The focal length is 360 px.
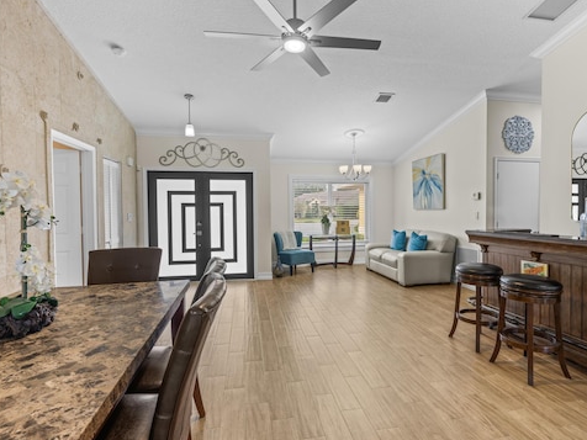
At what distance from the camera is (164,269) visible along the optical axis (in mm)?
6208

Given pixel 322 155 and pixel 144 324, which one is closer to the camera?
pixel 144 324

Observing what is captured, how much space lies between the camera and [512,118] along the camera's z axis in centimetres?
497

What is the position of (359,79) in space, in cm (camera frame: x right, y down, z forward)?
(85, -180, 453)

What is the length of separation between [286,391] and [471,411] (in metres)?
1.18

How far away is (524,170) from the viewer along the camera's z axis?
5.02m

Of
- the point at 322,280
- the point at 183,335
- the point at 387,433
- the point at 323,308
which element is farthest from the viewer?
the point at 322,280

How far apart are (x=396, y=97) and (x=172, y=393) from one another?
4.99 meters

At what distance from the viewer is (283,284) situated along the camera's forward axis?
6.06 metres

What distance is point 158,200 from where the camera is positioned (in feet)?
20.3

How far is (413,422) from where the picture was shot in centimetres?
205

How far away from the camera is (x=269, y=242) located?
6465mm

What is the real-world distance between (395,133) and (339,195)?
2.14 metres

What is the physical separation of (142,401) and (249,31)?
10.8 ft

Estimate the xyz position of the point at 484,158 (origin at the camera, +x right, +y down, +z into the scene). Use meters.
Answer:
(2.71, -0.87, 4.94)

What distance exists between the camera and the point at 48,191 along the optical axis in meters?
3.29

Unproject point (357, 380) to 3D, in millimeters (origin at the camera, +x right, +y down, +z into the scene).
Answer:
(466, 1165, 2570)

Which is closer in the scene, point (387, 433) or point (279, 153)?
point (387, 433)

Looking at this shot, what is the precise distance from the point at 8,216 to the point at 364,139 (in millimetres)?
5566

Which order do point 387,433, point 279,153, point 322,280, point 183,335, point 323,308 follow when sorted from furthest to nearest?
point 279,153 → point 322,280 → point 323,308 → point 387,433 → point 183,335

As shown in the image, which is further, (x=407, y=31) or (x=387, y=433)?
(x=407, y=31)

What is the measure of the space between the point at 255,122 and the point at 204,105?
0.93m

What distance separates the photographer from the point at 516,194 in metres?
5.00
